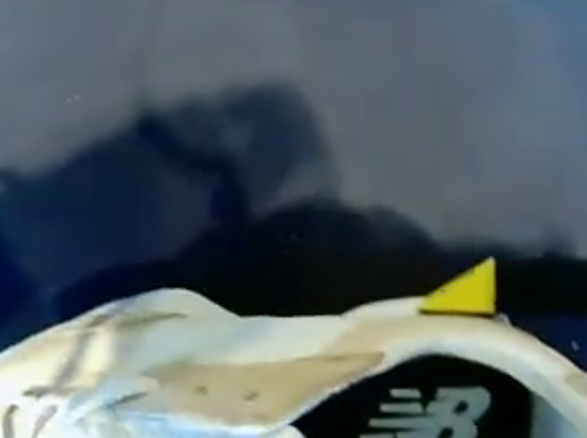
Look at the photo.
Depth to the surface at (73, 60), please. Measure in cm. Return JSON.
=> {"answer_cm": 22.8}
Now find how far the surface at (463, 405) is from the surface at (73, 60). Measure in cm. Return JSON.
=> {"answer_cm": 26.3}
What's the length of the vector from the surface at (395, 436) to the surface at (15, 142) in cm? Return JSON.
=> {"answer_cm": 24.7}
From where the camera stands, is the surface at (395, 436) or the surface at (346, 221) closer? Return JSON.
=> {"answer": "surface at (395, 436)"}
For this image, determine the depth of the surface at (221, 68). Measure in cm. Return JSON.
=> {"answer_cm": 22.4}
